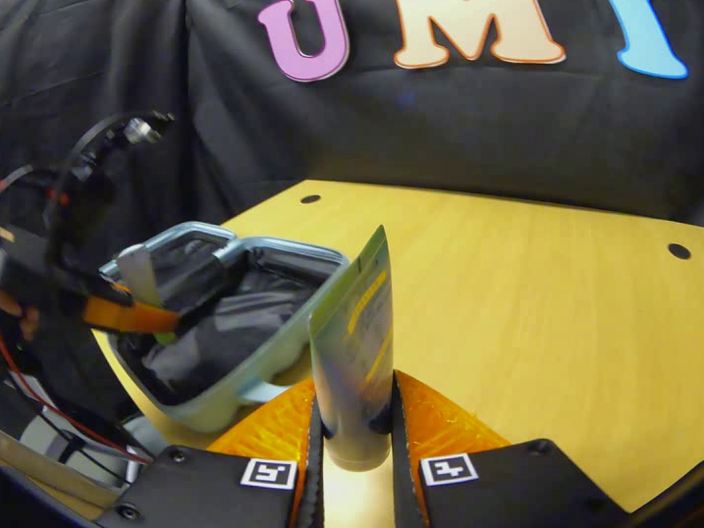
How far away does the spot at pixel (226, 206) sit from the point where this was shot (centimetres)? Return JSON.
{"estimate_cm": 106.5}

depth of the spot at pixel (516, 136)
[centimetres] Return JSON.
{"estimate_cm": 54.5}

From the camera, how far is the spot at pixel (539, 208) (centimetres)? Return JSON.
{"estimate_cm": 58.1}

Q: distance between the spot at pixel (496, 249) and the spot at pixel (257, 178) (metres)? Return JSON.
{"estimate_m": 0.820}

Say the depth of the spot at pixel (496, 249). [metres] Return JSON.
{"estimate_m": 0.493}

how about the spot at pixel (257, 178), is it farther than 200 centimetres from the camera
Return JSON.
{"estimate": false}

